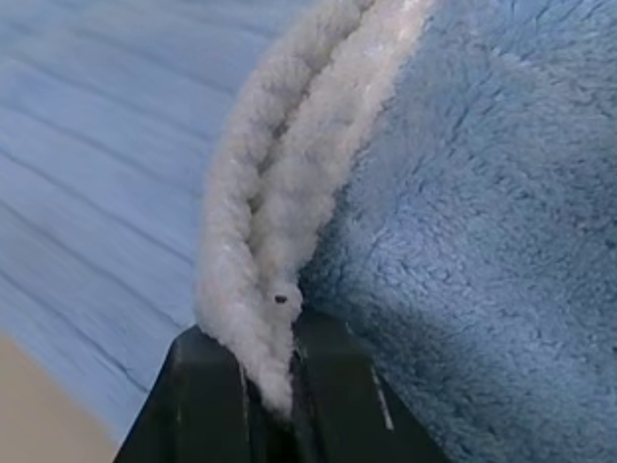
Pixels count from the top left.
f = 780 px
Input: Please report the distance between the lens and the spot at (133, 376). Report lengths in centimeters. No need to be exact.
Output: 14
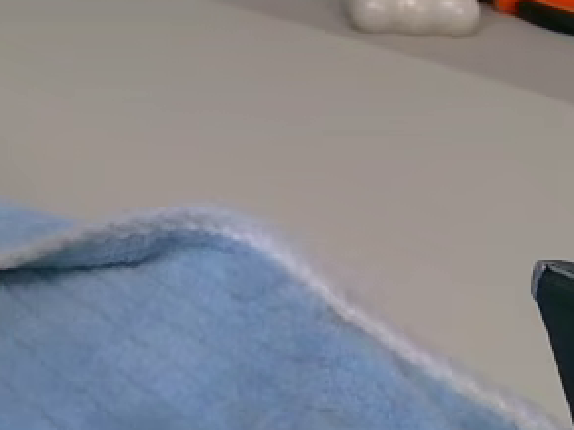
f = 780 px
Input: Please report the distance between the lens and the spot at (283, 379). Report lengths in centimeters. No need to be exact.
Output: 20
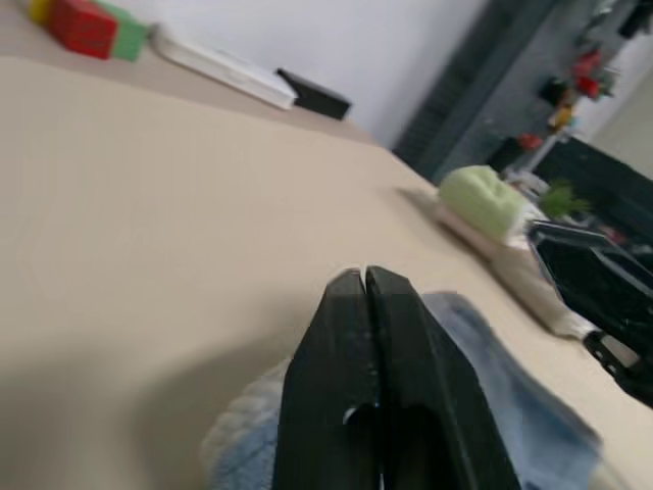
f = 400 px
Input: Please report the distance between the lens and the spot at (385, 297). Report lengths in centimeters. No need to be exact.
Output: 8
